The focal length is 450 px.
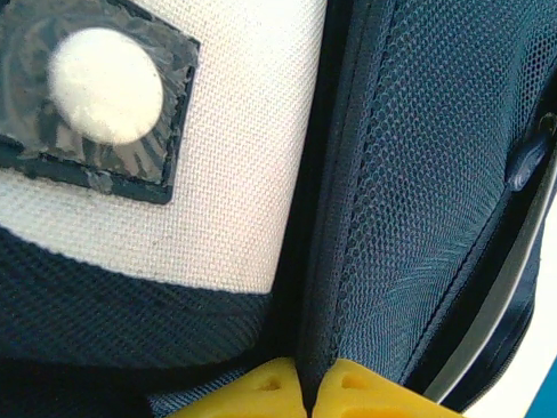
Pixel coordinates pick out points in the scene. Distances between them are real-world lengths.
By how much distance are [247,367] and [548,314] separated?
0.603m

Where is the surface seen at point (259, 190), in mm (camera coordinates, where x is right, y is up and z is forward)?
(-3, 3, 80)

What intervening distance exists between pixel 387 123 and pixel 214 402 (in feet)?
0.185

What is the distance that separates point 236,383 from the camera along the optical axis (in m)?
0.080

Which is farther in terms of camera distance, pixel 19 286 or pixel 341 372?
pixel 341 372

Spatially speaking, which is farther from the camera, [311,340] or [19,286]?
[311,340]

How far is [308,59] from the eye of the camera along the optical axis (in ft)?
0.255

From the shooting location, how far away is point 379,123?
8.0 centimetres

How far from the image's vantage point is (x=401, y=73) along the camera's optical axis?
81 millimetres

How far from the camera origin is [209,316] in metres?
0.078

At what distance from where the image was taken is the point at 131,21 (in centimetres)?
6.3

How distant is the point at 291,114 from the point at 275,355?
0.153 ft

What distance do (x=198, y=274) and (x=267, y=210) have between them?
17mm

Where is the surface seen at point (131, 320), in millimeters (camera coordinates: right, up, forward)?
(-22, -17, 69)

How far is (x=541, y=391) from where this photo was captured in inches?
21.66

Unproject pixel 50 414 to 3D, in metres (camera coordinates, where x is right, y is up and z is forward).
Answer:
(-0.034, -0.030, 0.067)

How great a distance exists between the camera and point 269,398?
7.3 cm

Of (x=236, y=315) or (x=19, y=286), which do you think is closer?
(x=19, y=286)

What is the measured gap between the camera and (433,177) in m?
0.092
